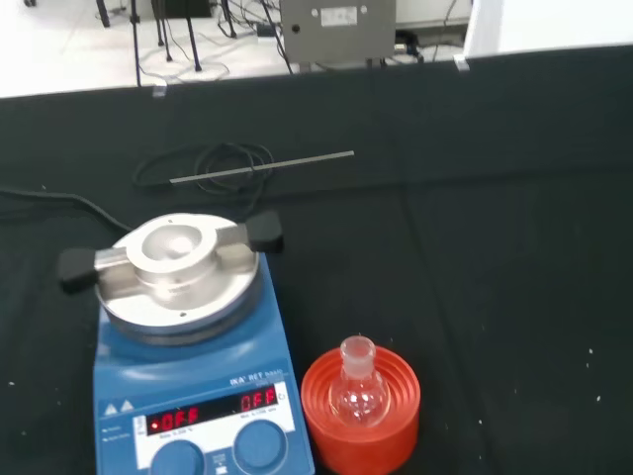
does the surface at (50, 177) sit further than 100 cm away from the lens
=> No.
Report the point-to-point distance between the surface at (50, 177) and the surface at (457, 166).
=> 53.3 cm.
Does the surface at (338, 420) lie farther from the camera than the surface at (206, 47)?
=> No.
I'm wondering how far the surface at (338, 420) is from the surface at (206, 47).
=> 260.7 cm.
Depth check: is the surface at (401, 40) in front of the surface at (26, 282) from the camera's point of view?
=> No.
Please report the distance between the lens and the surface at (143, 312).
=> 50.1 cm.
